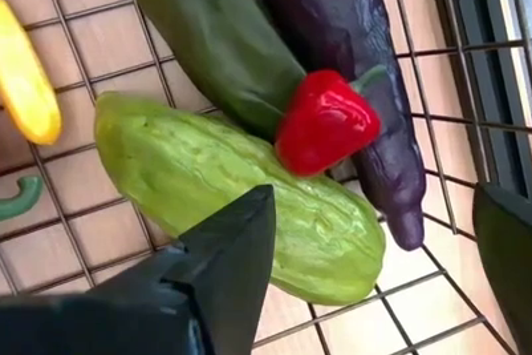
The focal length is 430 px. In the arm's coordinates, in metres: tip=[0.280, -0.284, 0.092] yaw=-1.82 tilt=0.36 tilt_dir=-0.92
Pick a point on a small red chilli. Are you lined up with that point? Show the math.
Small red chilli: pixel (328, 117)
Going straight down, the gripper lands at: (324, 175)
Error right in the image ≈ -0.002 m
Error up in the image ≈ 0.021 m
Image right, in the arm's axes = (cos(yaw), sin(yaw)) = (cos(-1.82), sin(-1.82)) = (-0.247, -0.969)
Image up, in the arm's axes = (-sin(yaw), cos(yaw)) = (0.969, -0.247)
Move = error right · image right + error up · image up = -0.002 · (-0.247, -0.969) + 0.021 · (0.969, -0.247) = (0.021, -0.003) m
Goal = tip + move = (0.280, -0.284) + (0.021, -0.003) = (0.301, -0.287) m
Length of the move = √(0.021² + (-0.003)²) = 0.021 m
Lined up (within 0.02 m)? 0.021 ≥ 0.02, so no
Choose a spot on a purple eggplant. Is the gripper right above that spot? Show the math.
Purple eggplant: pixel (323, 28)
Going straight down, the gripper lands at: (324, 175)
Error right in the image ≈ 0.000 m
Error up in the image ≈ 0.053 m
Image right, in the arm's axes = (cos(yaw), sin(yaw)) = (cos(-1.82), sin(-1.82)) = (-0.247, -0.969)
Image up, in the arm's axes = (-sin(yaw), cos(yaw)) = (0.969, -0.247)
Move = error right · image right + error up · image up = 0.000 · (-0.247, -0.969) + 0.053 · (0.969, -0.247) = (0.051, -0.013) m
Goal = tip + move = (0.280, -0.284) + (0.051, -0.013) = (0.331, -0.297) m
Length of the move = √(0.051² + (-0.013)²) = 0.053 m
Lined up (within 0.02 m)? 0.053 ≥ 0.02, so no
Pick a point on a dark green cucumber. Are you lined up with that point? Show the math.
Dark green cucumber: pixel (199, 8)
Going straight down, the gripper lands at: (324, 175)
Error right in the image ≈ -0.044 m
Error up in the image ≈ 0.058 m
Image right, in the arm's axes = (cos(yaw), sin(yaw)) = (cos(-1.82), sin(-1.82)) = (-0.247, -0.969)
Image up, in the arm's axes = (-sin(yaw), cos(yaw)) = (0.969, -0.247)
Move = error right · image right + error up · image up = -0.044 · (-0.247, -0.969) + 0.058 · (0.969, -0.247) = (0.067, 0.028) m
Goal = tip + move = (0.280, -0.284) + (0.067, 0.028) = (0.347, -0.256) m
Length of the move = √(0.067² + 0.028²) = 0.073 m
Lined up (within 0.02 m)? 0.073 ≥ 0.02, so no
